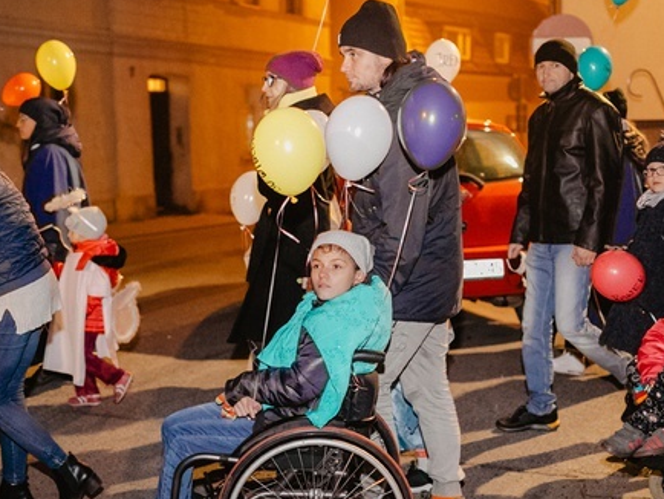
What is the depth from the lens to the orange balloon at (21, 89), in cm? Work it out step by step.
Edges: (1, 90), (42, 90)
Real span across the line of sight ≈ 33.4 cm
Apparent span = 42 − 1 = 41 px
Focal length ≈ 970 px
Distance from the camera = focal length × real span ÷ apparent span = 970 × 33.4 ÷ 41 = 790.2 cm
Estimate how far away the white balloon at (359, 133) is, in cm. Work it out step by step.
Edges: (357, 95), (357, 182)
Real span across the line of sight ≈ 35.5 cm
Apparent span = 182 − 95 = 87 px
Distance from the camera = focal length × real span ÷ apparent span = 970 × 35.5 ÷ 87 = 395.8 cm
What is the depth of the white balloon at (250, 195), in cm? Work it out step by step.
Edges: (248, 170), (247, 227)
Real span across the line of sight ≈ 31.1 cm
Apparent span = √((248 − 247)² + (227 − 170)²) = 57 px
Distance from the camera = focal length × real span ÷ apparent span = 970 × 31.1 ÷ 57 = 529.2 cm
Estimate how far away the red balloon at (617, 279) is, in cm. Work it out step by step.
Edges: (590, 275), (645, 275)
Real span across the line of sight ≈ 30.0 cm
Apparent span = 645 − 590 = 55 px
Distance from the camera = focal length × real span ÷ apparent span = 970 × 30.0 ÷ 55 = 529.1 cm
